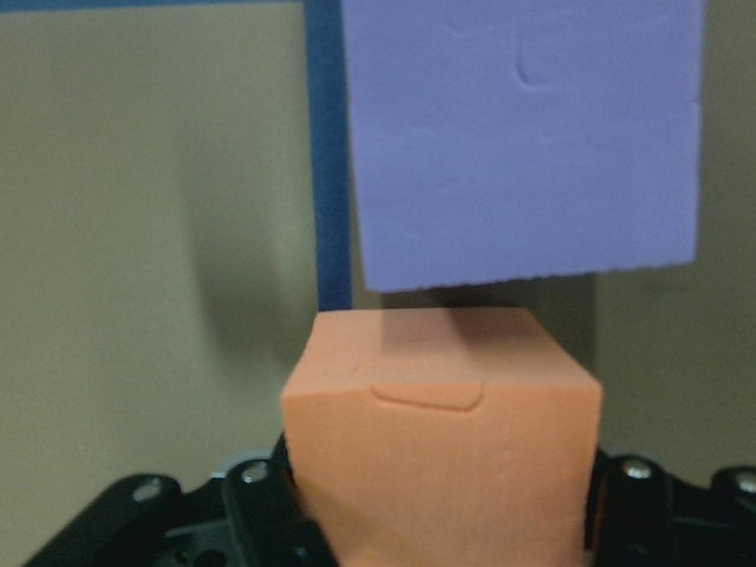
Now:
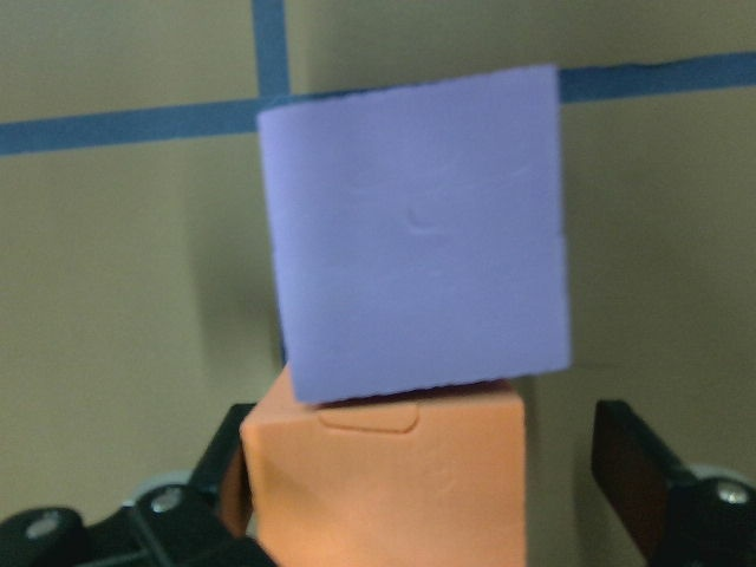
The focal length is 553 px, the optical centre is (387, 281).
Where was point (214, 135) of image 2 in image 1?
[248, 3]
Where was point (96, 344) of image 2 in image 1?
[103, 243]
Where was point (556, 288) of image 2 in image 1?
[685, 166]
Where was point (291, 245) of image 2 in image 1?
[372, 97]
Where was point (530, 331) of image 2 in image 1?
[649, 216]
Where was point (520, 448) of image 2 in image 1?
moved
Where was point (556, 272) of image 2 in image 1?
[687, 146]
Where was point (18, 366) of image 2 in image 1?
[13, 266]
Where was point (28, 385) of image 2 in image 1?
[25, 288]
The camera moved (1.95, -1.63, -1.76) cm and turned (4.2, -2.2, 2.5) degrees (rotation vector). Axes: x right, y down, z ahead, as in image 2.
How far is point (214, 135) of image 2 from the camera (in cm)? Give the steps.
In image 1: (248, 3)
Lens distortion: small
With the camera's turn undone = (248, 3) rotated by (-4.2, 2.2, -2.5) degrees = (264, 60)
Shift in y = 60 - 135 = -75 px
Pixels from centre = 60 - 281 = -221 px
Depth = (focal length * move down - pixels from centre * move ahead) / shift = (553 * (-1.63) - (-221) * (-1.76)) / (-75) = (-901.39 - 388.96) / (-75) = -1290.35 / (-75) = 17.2 cm
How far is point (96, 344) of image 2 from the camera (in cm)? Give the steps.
In image 1: (103, 243)
Lens distortion: small
With the camera's turn undone = (103, 243) rotated by (-4.2, 2.2, -2.5) degrees = (129, 296)
Shift in y = 296 - 344 = -48 px
Pixels from centre = 296 - 281 = 15 px
Depth = (focal length * move down - pixels from centre * move ahead) / shift = (553 * (-1.63) - 15 * (-1.76)) / (-48) = (-901.39 - (-26.4)) / (-48) = -874.99 / (-48) = 18.2 cm
